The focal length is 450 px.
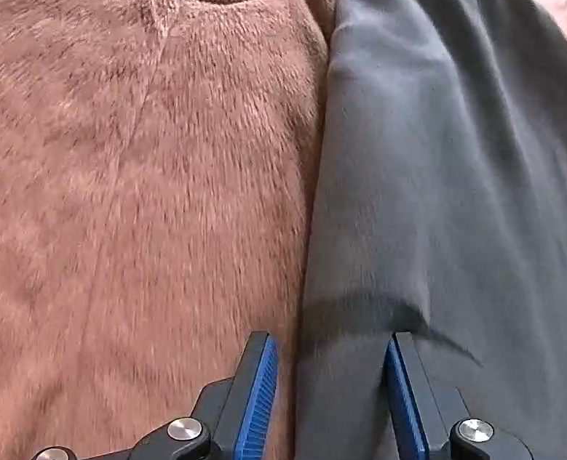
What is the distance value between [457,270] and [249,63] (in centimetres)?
8.8

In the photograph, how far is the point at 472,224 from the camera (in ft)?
0.453

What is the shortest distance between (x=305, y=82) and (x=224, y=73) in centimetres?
2.6

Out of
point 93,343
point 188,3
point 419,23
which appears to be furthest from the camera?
point 419,23

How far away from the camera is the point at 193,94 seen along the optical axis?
0.109 metres

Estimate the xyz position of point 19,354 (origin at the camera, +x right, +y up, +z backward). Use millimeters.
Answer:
(-56, -26, -80)

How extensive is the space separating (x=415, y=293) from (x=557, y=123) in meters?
0.139

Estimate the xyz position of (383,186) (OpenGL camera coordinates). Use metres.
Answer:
(0.027, 0.012, -0.118)

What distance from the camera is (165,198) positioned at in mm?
102

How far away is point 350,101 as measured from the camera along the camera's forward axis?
0.125 m

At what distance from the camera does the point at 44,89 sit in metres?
0.092

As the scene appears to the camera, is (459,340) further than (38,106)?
Yes

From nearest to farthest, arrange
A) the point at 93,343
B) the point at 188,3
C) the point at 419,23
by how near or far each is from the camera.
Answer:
the point at 93,343 → the point at 188,3 → the point at 419,23

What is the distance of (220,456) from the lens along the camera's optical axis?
0.223 feet

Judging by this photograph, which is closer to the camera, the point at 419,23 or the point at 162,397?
the point at 162,397

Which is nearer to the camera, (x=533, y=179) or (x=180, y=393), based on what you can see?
(x=180, y=393)

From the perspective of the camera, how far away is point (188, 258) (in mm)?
102

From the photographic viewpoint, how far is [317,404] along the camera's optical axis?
105mm

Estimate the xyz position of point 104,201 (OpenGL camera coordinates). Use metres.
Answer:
(-0.040, 0.006, -0.096)

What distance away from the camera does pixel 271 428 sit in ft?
0.341

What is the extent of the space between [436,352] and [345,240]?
1.71 inches

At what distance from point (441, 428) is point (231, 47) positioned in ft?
0.349

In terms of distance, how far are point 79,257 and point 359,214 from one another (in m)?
0.069
